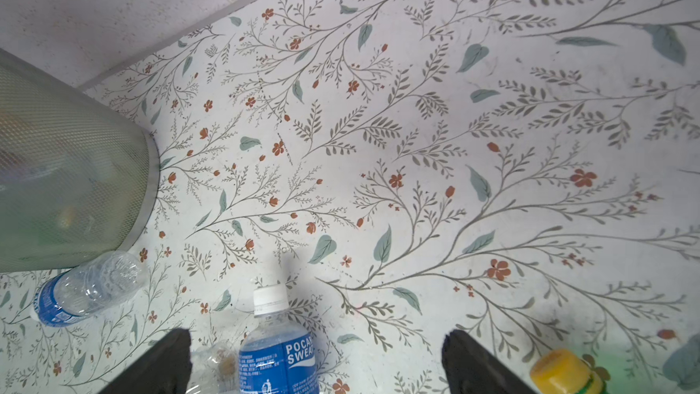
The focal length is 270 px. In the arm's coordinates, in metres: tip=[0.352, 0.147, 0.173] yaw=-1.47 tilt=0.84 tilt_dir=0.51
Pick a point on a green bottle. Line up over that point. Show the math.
Green bottle: pixel (566, 377)
Going straight down, the gripper lands at: (392, 307)
Gap right in the picture ≈ 0.105 m
Gap up in the picture ≈ -0.029 m
Picture right, in the arm's axes = (cos(yaw), sin(yaw)) = (cos(-1.47), sin(-1.47)) = (0.101, -0.995)
Picture up, in the arm's axes = (-sin(yaw), cos(yaw)) = (0.995, 0.101)
Move = gap right * picture right + gap up * picture up = 0.105 * (0.101, -0.995) + (-0.029) * (0.995, 0.101) = (-0.018, -0.107) m
Target = tip + move = (0.352, 0.147) + (-0.018, -0.107) = (0.334, 0.040) m
Length of the move = sqrt((-0.018)^2 + (-0.107)^2) = 0.109 m
Already lined up (within 0.02 m)? 0.109 >= 0.02, so no
